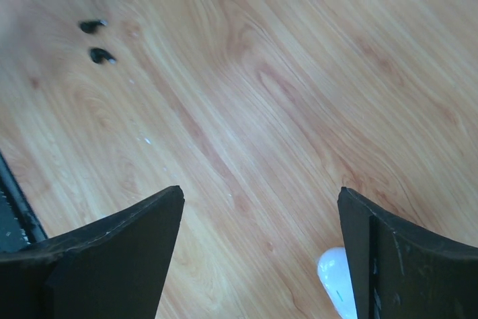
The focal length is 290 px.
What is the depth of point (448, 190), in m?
0.228
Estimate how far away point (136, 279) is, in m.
0.100
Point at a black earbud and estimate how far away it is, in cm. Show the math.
Pixel: (99, 54)
Endpoints: (89, 55), (111, 55)
Span in the image = 111 − 89 = 22 px
Physical span ≈ 2.5 cm
Distance = focal length × physical span ÷ span in the image = 290 × 2.5 ÷ 22 = 33.0 cm
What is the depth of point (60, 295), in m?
0.065
